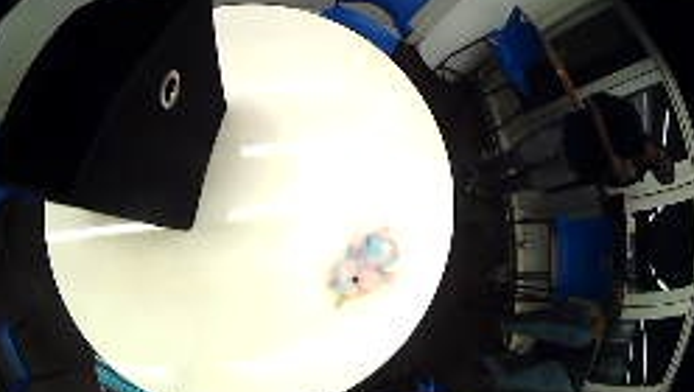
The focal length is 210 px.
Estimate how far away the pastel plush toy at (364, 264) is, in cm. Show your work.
Actual span ≈ 14.1 cm
Endpoints: (331, 281), (396, 248)
Apparent span = sqrt((396 - 331)^2 + (281 - 248)^2) = 73 px
Distance = focal length * actual span / apparent span = 210 * 14.1 / 73 = 40.6 cm
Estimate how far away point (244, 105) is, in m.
0.40
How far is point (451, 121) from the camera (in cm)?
164.5
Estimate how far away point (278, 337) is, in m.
0.37
